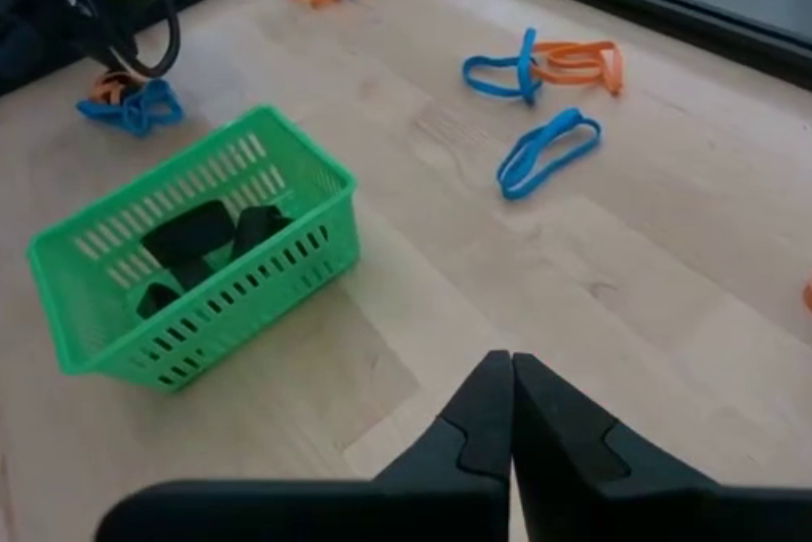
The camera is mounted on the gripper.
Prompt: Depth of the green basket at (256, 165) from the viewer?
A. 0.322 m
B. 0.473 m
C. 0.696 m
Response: A

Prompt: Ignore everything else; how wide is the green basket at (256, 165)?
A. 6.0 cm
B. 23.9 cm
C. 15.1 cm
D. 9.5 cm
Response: C

